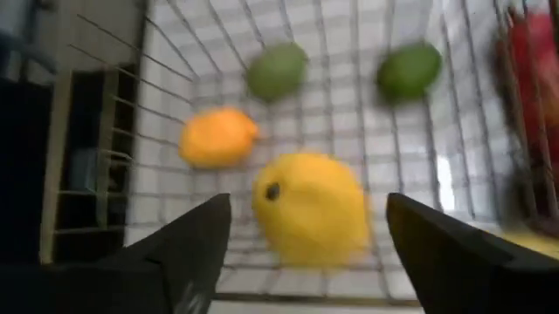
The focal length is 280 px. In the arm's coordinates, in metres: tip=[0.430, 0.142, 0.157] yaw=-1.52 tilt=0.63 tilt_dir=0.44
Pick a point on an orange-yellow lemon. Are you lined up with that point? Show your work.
Orange-yellow lemon: at (218, 137)
Spot straight below the gripper: (340, 214)
Error right in the picture ≈ -0.089 m
Error up in the picture ≈ 0.061 m
Picture right, in the arm's axes = (cos(yaw), sin(yaw)) = (cos(-1.52), sin(-1.52)) = (0.051, -0.999)
Picture up, in the arm's axes = (-sin(yaw), cos(yaw)) = (0.999, 0.051)
Move = error right · picture right + error up · picture up = -0.089 · (0.051, -0.999) + 0.061 · (0.999, 0.051) = (0.056, 0.092) m
Target = tip + move = (0.430, 0.142) + (0.056, 0.092) = (0.486, 0.234) m
Distance to move = √(0.056² + 0.092²) = 0.108 m
Lined up (within 0.02 m)? 0.108 ≥ 0.02, so no
